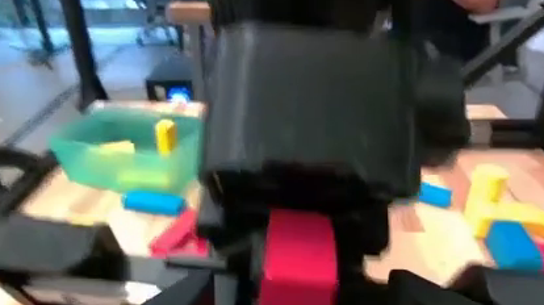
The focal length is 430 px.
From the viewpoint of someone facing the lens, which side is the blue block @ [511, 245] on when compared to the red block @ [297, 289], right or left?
left
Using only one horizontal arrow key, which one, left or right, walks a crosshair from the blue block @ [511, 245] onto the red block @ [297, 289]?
left
